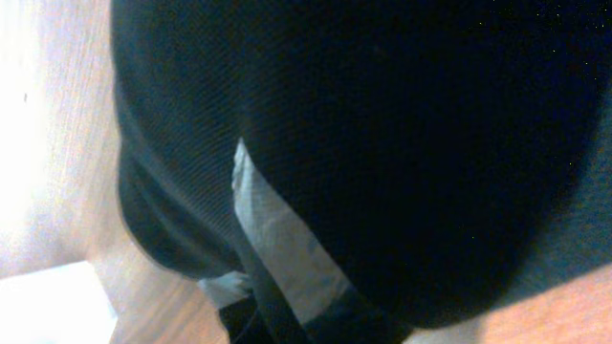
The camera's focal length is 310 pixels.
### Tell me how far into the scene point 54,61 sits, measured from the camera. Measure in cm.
Somewhere near 25.1 cm.

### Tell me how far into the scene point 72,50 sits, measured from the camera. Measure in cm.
Somewhere near 22.7 cm.

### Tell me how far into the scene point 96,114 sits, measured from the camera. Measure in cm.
Somewhere near 22.0 cm.

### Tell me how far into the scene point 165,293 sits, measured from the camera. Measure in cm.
Somewhere near 20.1 cm.

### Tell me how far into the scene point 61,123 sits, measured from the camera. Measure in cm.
Somewhere near 26.3 cm.

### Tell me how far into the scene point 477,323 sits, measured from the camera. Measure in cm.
Somewhere near 9.3 cm.

